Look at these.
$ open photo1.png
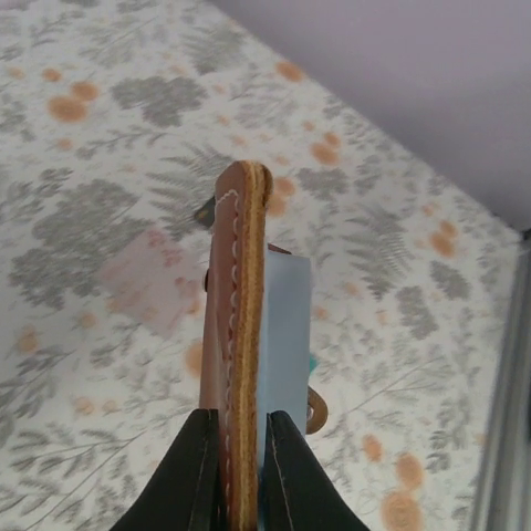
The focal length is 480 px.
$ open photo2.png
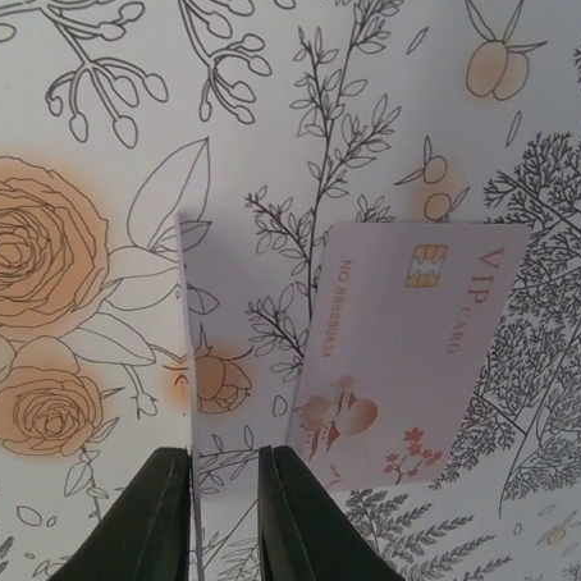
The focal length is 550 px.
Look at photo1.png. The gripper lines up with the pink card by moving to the left.
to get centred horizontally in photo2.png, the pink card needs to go left.
